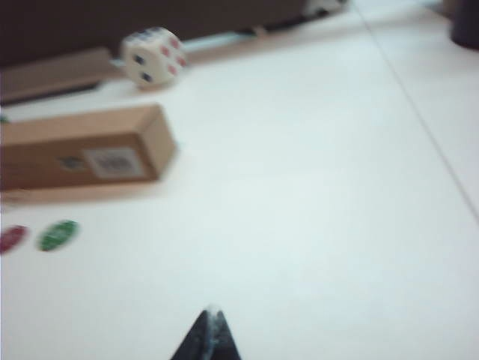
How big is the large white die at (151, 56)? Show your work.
Physical size ≈ 10.6 cm
Edges: (125, 65), (182, 47)
Apparent size = sqrt((182 - 125)^2 + (65 - 47)^2) = 60 px
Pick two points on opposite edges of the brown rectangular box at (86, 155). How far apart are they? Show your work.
Physical size ≈ 8.3 cm
Edges: (83, 113), (89, 184)
Apparent size = sqrt((89 - 83)^2 + (184 - 113)^2) = 71 px
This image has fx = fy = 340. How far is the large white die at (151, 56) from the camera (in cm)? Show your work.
Distance from the camera = focal length * physical size / apparent size = 340 * 10.6 / 60 = 60.1 cm
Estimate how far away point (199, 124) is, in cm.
46.6
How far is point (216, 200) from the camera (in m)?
0.332
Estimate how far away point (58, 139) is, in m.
0.366
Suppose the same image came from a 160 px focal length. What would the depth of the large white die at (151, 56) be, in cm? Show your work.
Distance from the camera = focal length * physical size / apparent size = 160 * 10.6 / 60 = 28.3 cm
